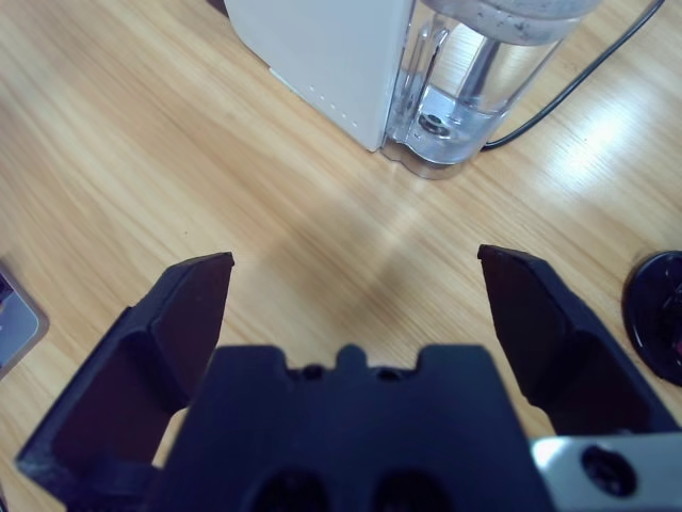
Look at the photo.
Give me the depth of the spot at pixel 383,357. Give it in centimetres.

23.5 centimeters

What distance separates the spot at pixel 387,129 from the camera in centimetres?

24.2 centimeters

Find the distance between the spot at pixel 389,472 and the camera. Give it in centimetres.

4.1 centimeters

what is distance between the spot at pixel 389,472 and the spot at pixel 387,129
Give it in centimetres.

24.3 centimeters

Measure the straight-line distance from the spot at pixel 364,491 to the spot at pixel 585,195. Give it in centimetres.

32.1 centimeters

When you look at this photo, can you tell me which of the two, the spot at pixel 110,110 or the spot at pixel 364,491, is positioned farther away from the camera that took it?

the spot at pixel 110,110

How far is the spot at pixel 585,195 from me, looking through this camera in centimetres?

27.1 centimeters

